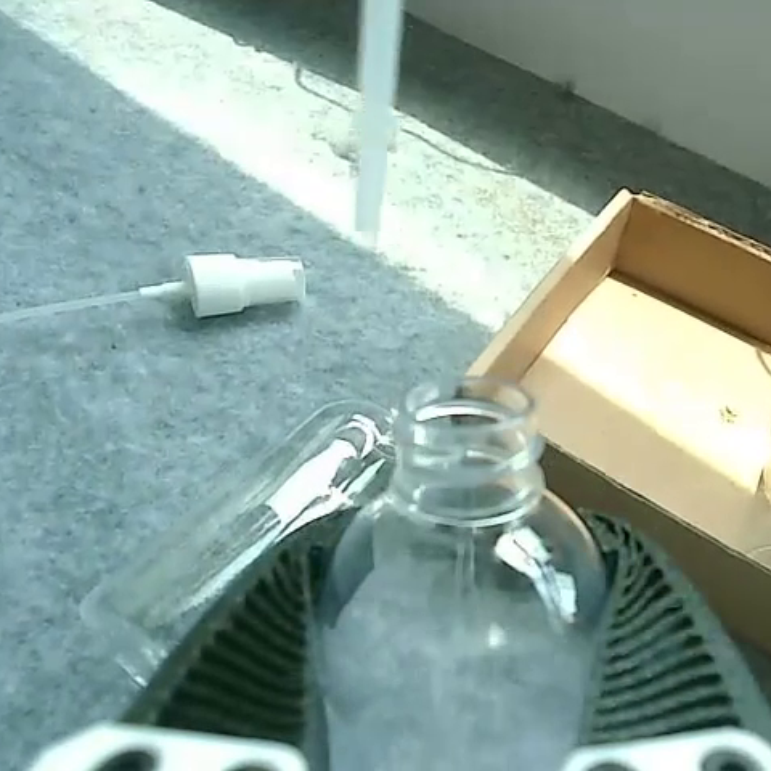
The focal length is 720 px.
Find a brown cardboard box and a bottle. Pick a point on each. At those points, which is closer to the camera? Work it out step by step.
Brown cardboard box: at (654, 344), depth ~ 31.3 cm
Bottle: at (465, 590), depth ~ 10.2 cm
Compare the depths: 10.2 < 31.3
Answer: bottle
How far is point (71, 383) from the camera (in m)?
0.242
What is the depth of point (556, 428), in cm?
26.9
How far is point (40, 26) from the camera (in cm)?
39.8
